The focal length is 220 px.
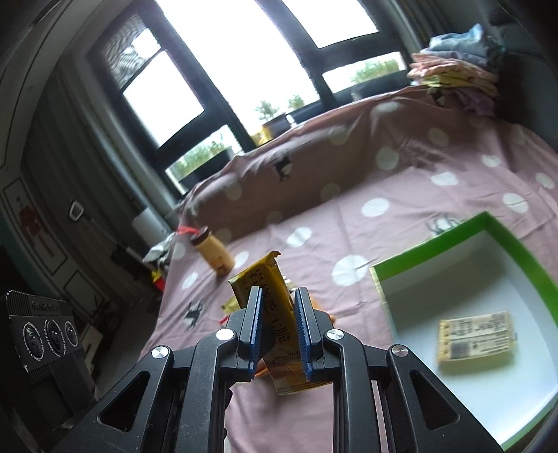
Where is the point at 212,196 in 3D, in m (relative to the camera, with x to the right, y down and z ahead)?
(-0.241, -0.157, 0.772)

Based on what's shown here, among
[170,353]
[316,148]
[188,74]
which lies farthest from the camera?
[188,74]

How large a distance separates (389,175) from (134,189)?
145.8 centimetres

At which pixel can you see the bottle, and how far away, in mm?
(214, 256), 578 mm

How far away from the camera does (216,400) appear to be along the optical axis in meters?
0.049

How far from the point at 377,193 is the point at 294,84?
3.478ft

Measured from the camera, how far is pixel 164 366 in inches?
2.26

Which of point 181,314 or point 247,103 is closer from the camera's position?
point 181,314

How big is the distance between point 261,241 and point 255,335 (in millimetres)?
546

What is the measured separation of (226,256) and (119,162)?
1219mm

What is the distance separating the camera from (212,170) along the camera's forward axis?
4.768 feet

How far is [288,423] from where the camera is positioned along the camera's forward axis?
0.202 metres

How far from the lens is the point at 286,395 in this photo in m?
0.241

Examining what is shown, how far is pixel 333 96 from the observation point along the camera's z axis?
3.478 ft

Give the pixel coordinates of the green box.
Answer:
(515, 244)

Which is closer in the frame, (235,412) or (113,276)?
(235,412)

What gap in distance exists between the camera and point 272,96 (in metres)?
1.171

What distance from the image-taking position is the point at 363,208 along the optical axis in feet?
1.595

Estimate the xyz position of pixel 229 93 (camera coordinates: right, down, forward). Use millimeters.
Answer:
(-307, -936, 1137)
